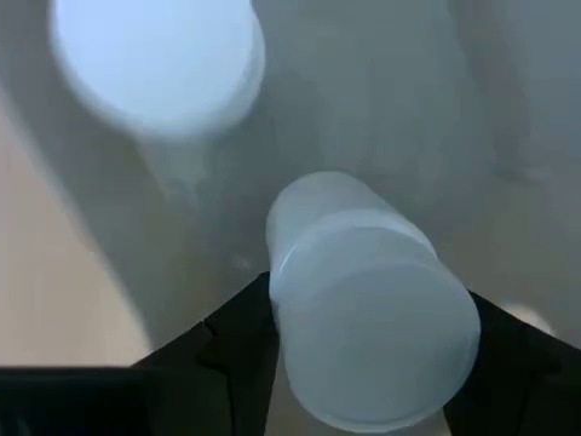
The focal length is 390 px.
direct distance the surface at column 502, row 101–the surface at column 312, row 211: 0.107 m
straight-line distance the surface at column 312, row 276 to the surface at column 512, row 159: 0.128 m
farther from viewpoint the surface at column 518, row 23 vs the surface at column 312, row 211: the surface at column 518, row 23
estimated 3D distance, the surface at column 476, row 213 to the surface at column 239, row 269: 0.101 m
further back: the surface at column 312, row 276 or the surface at column 502, row 101: the surface at column 502, row 101
the surface at column 512, row 159 camera distance: 0.158 m
range to the surface at column 476, row 213: 0.162 m
